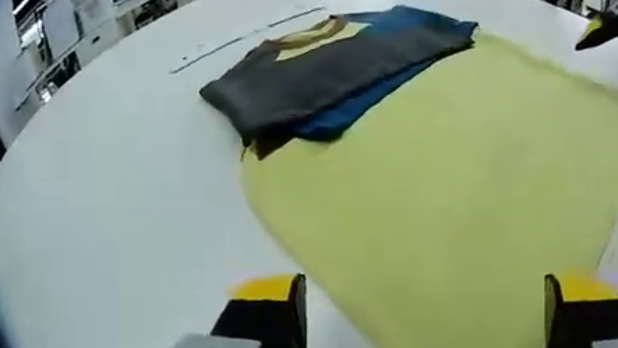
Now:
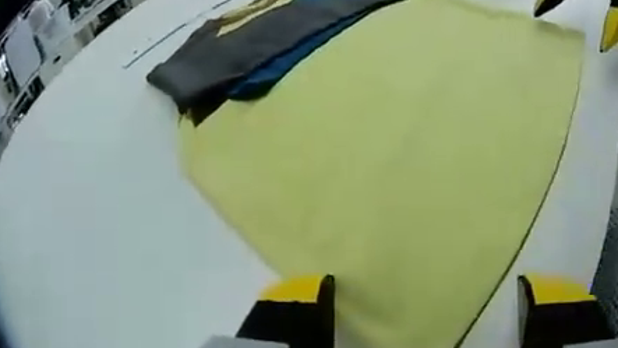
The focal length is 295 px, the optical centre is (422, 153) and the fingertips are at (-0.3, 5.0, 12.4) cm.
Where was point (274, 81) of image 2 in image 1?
[346, 126]
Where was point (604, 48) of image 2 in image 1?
out of view
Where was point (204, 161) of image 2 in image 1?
[270, 197]
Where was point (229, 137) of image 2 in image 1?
[299, 179]
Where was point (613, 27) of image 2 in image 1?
out of view
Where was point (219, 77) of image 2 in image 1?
[286, 111]
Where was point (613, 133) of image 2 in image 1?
out of view
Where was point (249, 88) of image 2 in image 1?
[320, 131]
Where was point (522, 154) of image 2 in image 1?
[581, 223]
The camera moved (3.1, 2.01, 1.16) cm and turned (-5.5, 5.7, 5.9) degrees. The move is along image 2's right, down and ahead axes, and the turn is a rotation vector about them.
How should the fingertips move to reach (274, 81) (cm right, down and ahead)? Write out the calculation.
In image 1: (346, 126)
Lens distortion: too large to triangulate
Depth by eye ≈ 20.9 cm
Right of the camera ≈ -11.8 cm
Down from the camera ≈ -5.7 cm
From the fingertips = (right, down, depth) − fingertips = (-11.8, -5.7, 20.9) − (-0.3, 5.0, 12.4) = (-11.5, -10.7, 8.5) cm
Between the fingers? no
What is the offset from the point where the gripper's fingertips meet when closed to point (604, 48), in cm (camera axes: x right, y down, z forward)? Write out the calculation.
In image 1: out of view, so can't triangulate
Depth by eye ≈ 23.0 cm
Right of the camera ≈ 17.5 cm
Down from the camera ≈ -10.1 cm
From the fingertips = (right, down, depth) − fingertips = (17.5, -10.1, 23.0) − (-0.3, 5.0, 12.4) = (17.8, -15.1, 10.6) cm
Between the fingers? no
